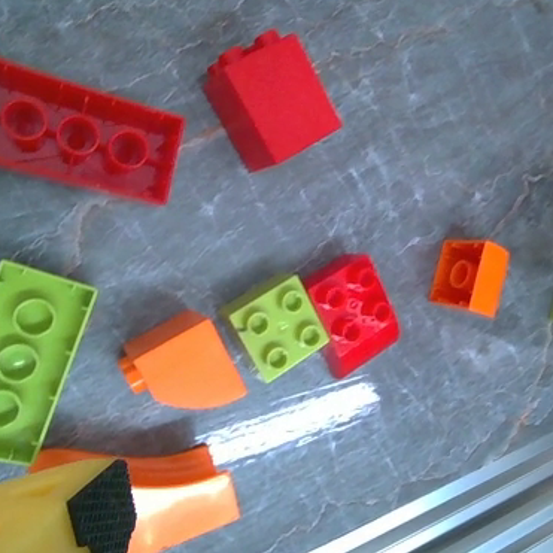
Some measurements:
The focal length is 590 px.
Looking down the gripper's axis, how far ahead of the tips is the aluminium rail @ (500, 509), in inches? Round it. 6 in.
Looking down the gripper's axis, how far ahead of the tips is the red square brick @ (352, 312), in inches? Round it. 6 in.
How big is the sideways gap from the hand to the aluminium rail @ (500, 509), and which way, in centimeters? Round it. Right: 8 cm.
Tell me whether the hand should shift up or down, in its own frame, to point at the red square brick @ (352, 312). Down.
